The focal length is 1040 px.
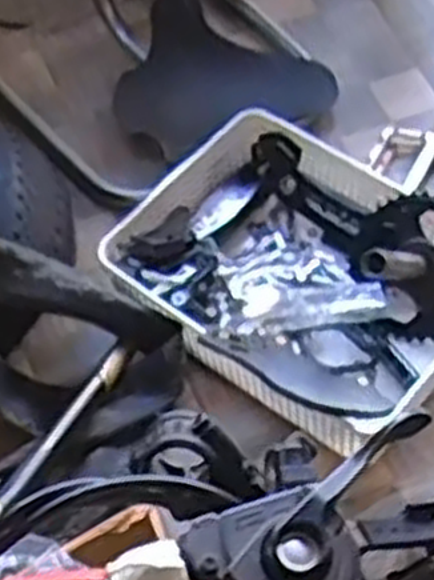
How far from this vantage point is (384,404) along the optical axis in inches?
34.34

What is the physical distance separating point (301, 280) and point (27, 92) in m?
0.433

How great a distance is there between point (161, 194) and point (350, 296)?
0.209 meters

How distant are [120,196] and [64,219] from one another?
0.127 metres

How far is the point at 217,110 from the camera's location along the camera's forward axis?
1164mm

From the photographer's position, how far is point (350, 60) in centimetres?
124.1

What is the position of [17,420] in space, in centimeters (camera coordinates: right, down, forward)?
(-17.9, 11.8, 94.4)

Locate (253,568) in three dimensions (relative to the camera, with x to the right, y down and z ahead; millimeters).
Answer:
(11, 86, 318)

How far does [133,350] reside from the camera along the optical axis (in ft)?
3.194

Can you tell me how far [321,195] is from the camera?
1.061 m

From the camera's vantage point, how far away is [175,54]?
1.205 metres

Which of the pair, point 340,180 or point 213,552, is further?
point 340,180

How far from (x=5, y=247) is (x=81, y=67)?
389 millimetres

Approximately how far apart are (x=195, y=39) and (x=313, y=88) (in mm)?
148

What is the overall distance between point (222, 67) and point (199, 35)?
4.9 cm

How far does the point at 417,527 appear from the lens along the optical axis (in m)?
0.335

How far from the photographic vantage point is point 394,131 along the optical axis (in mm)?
1149

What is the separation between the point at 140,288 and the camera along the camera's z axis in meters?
0.966

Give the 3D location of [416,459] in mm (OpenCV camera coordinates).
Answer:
(182, 154, 933)
